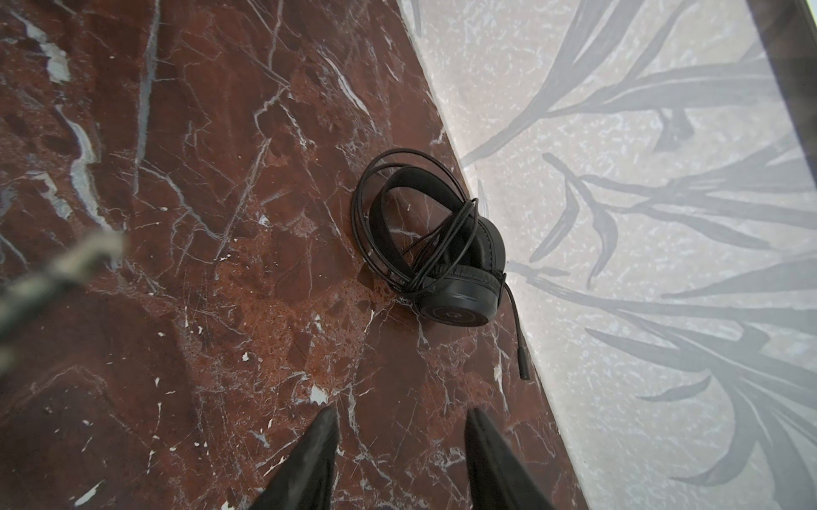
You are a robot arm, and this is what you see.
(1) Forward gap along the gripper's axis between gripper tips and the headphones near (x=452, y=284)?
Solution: That'd be 8.2 in.
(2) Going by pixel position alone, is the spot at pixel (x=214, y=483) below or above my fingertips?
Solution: The spot at pixel (x=214, y=483) appears below the fingertips in the image.
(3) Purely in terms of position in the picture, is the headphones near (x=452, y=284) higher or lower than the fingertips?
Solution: In the picture, the headphones near (x=452, y=284) appears higher than the fingertips.
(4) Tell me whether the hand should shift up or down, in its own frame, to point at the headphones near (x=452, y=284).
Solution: It's down in the gripper's frame.
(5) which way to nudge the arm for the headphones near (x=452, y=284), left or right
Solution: I'd say right.
